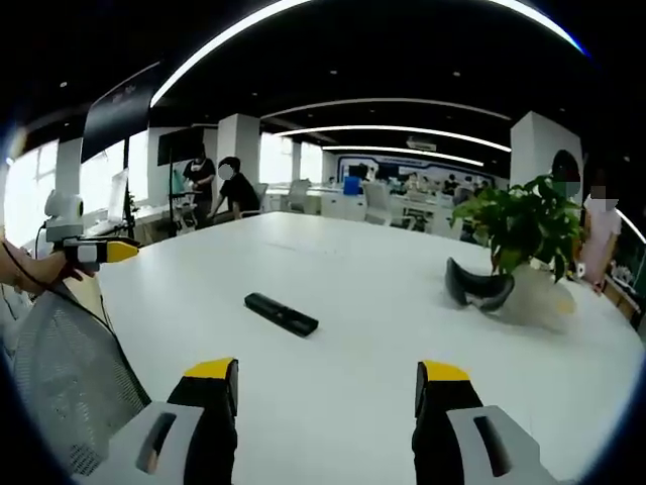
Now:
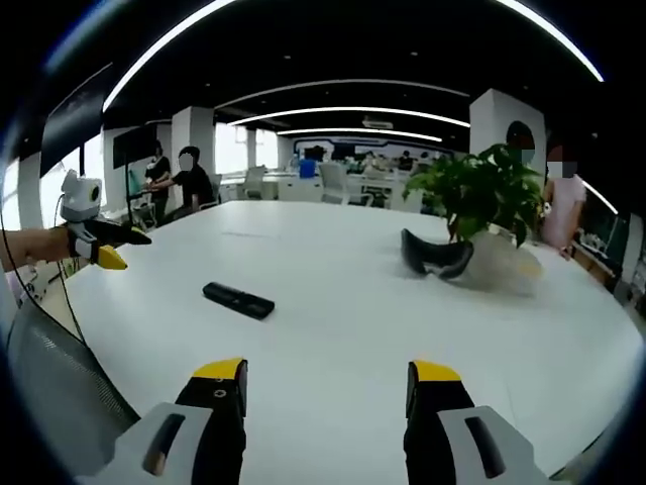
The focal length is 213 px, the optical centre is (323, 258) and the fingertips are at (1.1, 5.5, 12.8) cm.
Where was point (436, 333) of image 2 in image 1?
[472, 366]
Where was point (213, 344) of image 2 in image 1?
[252, 355]
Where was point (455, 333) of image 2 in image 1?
[490, 367]
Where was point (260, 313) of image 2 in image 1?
[304, 330]
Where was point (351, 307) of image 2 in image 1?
[394, 333]
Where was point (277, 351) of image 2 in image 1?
[317, 369]
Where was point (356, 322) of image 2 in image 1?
[398, 349]
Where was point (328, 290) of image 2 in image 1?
[372, 314]
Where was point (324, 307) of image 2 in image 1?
[367, 331]
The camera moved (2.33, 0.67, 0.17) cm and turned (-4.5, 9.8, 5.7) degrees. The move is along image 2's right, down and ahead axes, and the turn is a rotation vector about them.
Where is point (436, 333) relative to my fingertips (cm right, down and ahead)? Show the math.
Same point in image 1: (472, 366)
Lens distortion: too large to triangulate
Estimated depth ≈ 27.5 cm
Right of the camera ≈ 17.0 cm
Down from the camera ≈ 11.5 cm
Offset = (right, down, depth) - fingertips = (17.0, 11.5, 27.5) - (1.1, 5.5, 12.8) = (15.9, 6.0, 14.7) cm
Between the fingers? no
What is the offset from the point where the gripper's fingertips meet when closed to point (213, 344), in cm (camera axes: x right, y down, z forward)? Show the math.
Same point in image 1: (252, 355)
Lens distortion: too large to triangulate
Estimated depth ≈ 25.1 cm
Right of the camera ≈ -15.4 cm
Down from the camera ≈ 12.0 cm
Offset = (right, down, depth) - fingertips = (-15.4, 12.0, 25.1) - (1.1, 5.5, 12.8) = (-16.5, 6.5, 12.3) cm
Between the fingers? no
